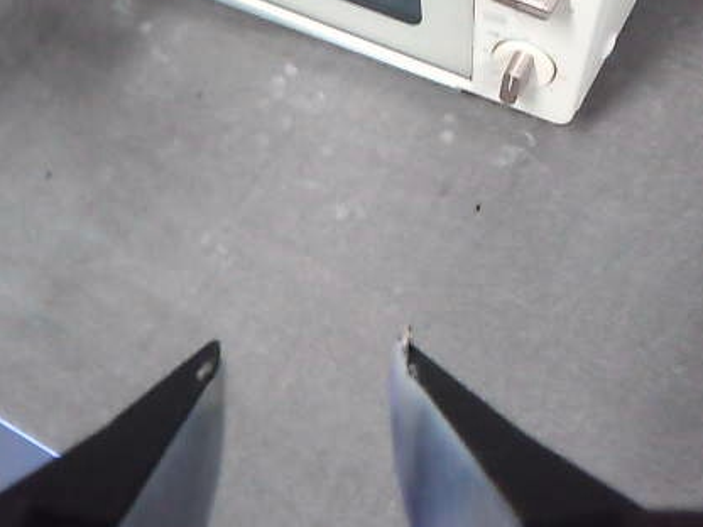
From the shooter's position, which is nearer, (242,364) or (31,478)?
(31,478)

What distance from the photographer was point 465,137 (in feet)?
1.658

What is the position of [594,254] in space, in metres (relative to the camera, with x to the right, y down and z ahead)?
(0.145, -0.006, 0.468)

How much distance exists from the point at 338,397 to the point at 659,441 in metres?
0.176

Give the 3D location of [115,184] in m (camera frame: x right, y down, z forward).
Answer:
(-0.166, -0.055, 0.526)

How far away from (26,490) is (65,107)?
52.5cm

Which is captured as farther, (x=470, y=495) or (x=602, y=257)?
(x=602, y=257)

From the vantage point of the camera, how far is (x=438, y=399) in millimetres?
108

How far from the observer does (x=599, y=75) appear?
0.509 m

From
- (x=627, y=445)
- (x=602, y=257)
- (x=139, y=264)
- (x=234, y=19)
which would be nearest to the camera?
(x=627, y=445)

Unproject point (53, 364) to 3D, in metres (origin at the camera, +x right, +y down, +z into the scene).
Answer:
(-0.191, 0.065, 0.486)

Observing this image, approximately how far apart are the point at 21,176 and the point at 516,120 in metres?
0.350

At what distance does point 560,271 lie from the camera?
0.467 metres

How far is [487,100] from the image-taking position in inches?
20.19

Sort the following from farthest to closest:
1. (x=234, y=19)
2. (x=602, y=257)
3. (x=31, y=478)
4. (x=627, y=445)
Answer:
1. (x=234, y=19)
2. (x=602, y=257)
3. (x=627, y=445)
4. (x=31, y=478)

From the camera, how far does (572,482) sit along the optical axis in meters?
0.089

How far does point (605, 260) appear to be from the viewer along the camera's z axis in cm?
46.5

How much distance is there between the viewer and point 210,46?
0.557 metres

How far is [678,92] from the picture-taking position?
1.630 feet

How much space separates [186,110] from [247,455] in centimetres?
24.7

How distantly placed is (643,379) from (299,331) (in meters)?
0.198

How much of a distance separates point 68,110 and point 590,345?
396mm
